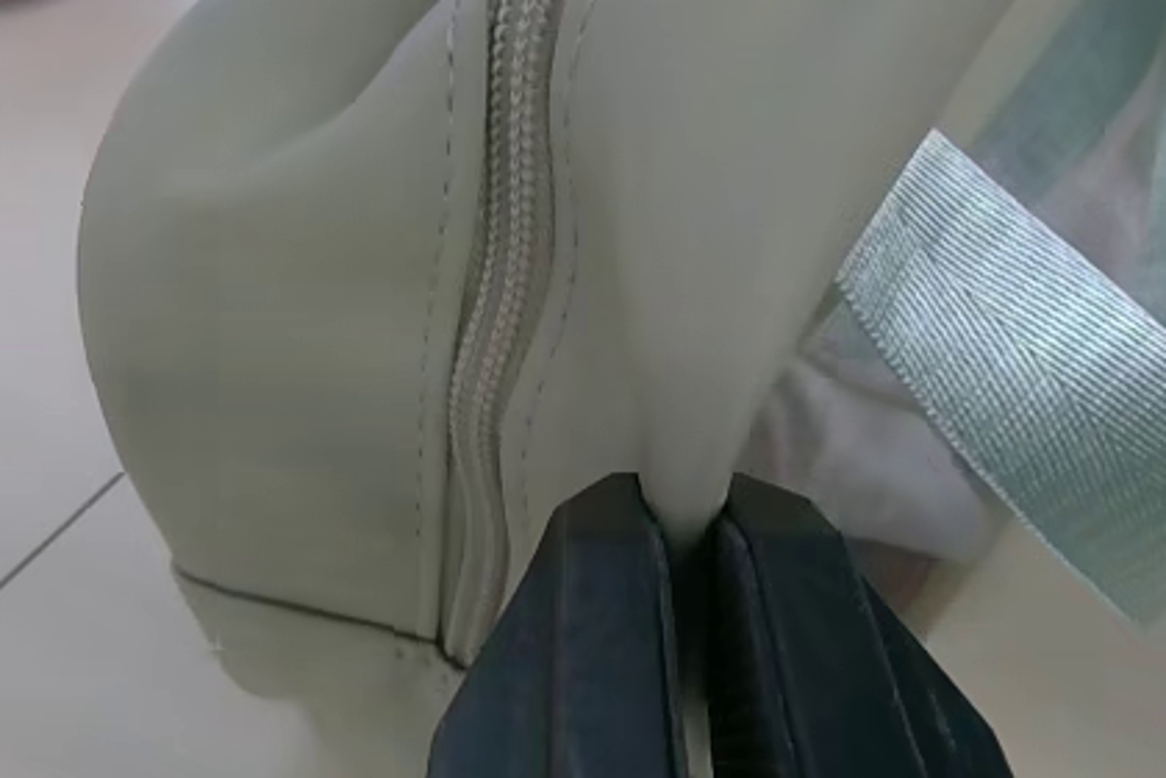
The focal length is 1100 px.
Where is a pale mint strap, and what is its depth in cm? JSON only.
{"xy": [1061, 393], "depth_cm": 10.4}
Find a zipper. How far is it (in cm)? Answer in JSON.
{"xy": [512, 234], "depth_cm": 10.3}
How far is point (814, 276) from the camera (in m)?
0.086
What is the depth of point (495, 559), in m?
0.125
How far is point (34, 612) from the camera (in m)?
0.232
